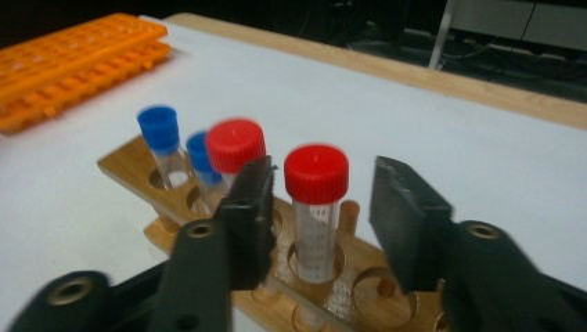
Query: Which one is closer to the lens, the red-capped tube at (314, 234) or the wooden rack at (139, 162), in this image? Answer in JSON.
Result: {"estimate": "red-capped tube"}
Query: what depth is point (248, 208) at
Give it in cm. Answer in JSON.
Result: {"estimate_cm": 7.0}
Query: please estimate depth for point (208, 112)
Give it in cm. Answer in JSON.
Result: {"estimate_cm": 35.1}
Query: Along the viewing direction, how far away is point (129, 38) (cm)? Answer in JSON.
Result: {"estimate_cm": 40.7}
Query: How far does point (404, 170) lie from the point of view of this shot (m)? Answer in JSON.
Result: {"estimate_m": 0.086}
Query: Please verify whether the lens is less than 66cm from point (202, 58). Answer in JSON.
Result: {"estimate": true}
